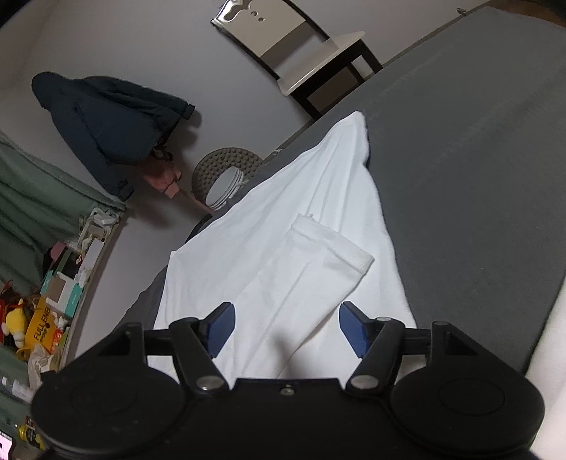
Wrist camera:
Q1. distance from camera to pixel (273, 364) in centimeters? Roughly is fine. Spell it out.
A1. twenty centimetres

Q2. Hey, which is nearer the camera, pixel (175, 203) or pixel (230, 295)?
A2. pixel (230, 295)

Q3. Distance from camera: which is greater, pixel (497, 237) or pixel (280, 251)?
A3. pixel (280, 251)

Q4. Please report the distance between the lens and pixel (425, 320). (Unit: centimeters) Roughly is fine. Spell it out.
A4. fourteen centimetres

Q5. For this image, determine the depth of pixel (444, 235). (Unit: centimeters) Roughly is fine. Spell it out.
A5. sixteen centimetres

